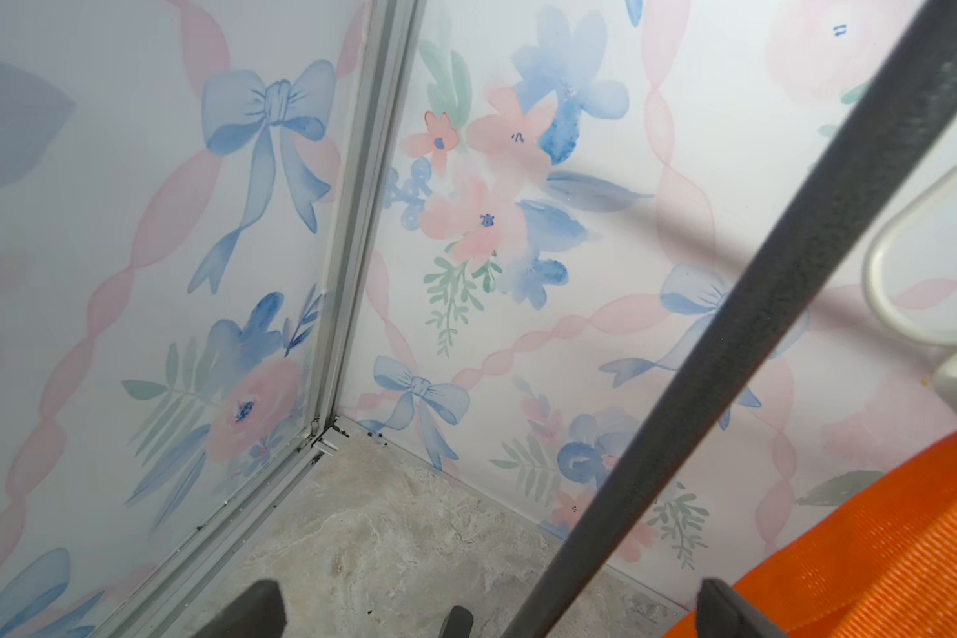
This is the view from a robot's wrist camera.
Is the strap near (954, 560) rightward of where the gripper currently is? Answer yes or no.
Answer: Yes
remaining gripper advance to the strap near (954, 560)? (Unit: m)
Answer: 0.024
